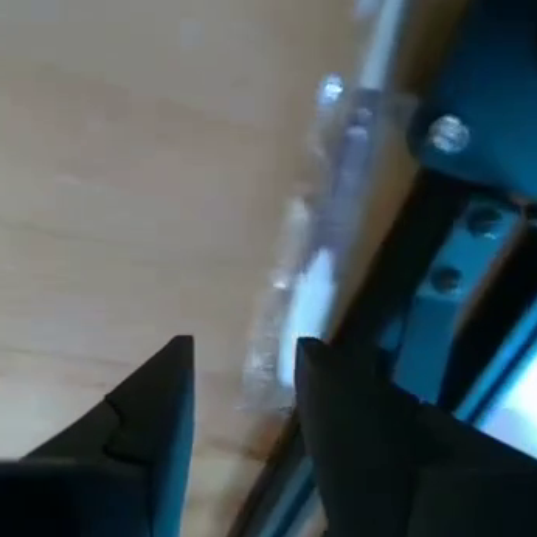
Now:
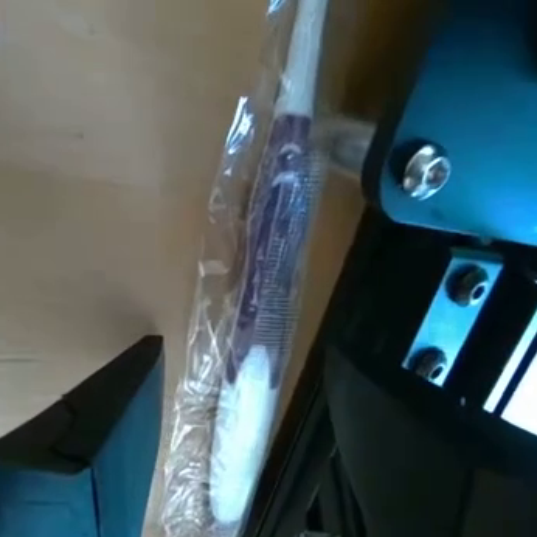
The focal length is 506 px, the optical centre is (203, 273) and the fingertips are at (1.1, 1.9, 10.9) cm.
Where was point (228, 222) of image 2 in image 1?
[316, 158]
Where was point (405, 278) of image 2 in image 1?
[439, 213]
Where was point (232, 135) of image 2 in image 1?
[322, 98]
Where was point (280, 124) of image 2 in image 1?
[357, 94]
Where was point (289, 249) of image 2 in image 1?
[355, 181]
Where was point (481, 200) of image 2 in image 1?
[497, 160]
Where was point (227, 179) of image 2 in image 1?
[318, 128]
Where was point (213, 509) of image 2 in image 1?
[280, 370]
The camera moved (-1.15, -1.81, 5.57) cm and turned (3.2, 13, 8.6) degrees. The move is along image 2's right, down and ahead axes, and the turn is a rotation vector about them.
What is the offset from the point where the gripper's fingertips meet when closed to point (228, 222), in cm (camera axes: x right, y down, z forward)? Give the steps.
Match in image 1: (316, 158)
Lens distortion: small
Without the rotation = (316, 158) rotated by (-3.2, -13, -8.6) degrees = (183, 183)
Shift in x = 183 - 228 = -45 px
Pixels from centre = 183 - 203 = -20 px
Depth = (focal length · move right - pixels from centre · move ahead) / shift = (506 · (-1.15) - (-20) · 5.57) / (-45) = (-581.9 - (-111.4)) / (-45) = -470.5 / (-45) = 10.5 cm
Right of the camera = (x - centre x) · depth / focal length = (228 - 203) · 10.5 / 506 = 0.5 cm
Down from the camera = (y - centre y) · depth / focal length = (222 - 273) · 10.5 / 506 = -1.1 cm
From the fingertips = (right, down, depth) - fingertips = (0.5, -1.1, 10.5) - (1.1, 1.9, 10.9) = (-0.6, -3.0, -0.4) cm
Between the fingers? no
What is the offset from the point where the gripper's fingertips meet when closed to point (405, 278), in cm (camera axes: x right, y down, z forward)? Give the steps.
Match in image 1: (439, 213)
Lens distortion: small
Without the rotation = (439, 213) rotated by (-3.2, -13, -8.6) degrees = (302, 221)
Shift in x = 302 - 405 = -103 px
Pixels from centre = 302 - 203 = 99 px
Depth = (focal length · move right - pixels from centre · move ahead) / shift = (506 · (-1.15) - 99 · 5.57) / (-103) = (-581.9 - 551.43) / (-103) = -1133.33 / (-103) = 11.0 cm
Right of the camera = (x - centre x) · depth / focal length = (405 - 203) · 11.0 / 506 = 4.4 cm
Down from the camera = (y - centre y) · depth / focal length = (278 - 273) · 11.0 / 506 = 0.1 cm
From the fingertips = (right, down, depth) - fingertips = (4.4, 0.1, 11.0) - (1.1, 1.9, 10.9) = (3.3, -1.8, 0.1) cm
Between the fingers? maybe
